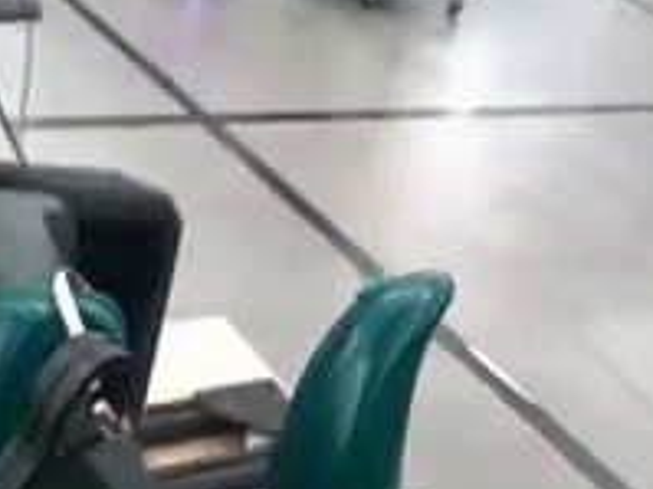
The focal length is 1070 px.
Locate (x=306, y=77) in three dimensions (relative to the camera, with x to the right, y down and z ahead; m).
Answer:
(-0.081, -0.604, 4.016)

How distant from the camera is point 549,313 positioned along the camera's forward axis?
2.924 meters

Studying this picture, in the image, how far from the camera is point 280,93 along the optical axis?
12.531 ft

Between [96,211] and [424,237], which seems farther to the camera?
[424,237]

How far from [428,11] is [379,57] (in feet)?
2.772

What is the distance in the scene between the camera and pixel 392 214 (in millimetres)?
3201

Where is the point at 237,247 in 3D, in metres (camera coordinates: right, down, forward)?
(-0.234, 0.012, 2.791)

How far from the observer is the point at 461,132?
12.919 ft

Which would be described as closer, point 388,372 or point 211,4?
point 388,372

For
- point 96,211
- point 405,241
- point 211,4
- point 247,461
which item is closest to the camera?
point 96,211

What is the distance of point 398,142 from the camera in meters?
3.697

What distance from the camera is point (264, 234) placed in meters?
2.900

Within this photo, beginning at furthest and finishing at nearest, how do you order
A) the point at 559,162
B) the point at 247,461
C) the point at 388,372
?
the point at 559,162 → the point at 247,461 → the point at 388,372

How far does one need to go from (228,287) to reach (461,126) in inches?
63.93

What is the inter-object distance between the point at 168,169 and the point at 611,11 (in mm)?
3470

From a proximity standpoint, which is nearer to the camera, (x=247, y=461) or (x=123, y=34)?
(x=247, y=461)

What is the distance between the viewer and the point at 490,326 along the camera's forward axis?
2.783 metres

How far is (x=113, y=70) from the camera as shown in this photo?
3.623 meters

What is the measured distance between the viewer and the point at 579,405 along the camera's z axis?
2566 mm

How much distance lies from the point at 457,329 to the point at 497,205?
33.20 inches

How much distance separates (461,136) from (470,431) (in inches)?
68.96

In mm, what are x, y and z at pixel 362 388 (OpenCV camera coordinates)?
(3, 13, 97)

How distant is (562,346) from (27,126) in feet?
5.315
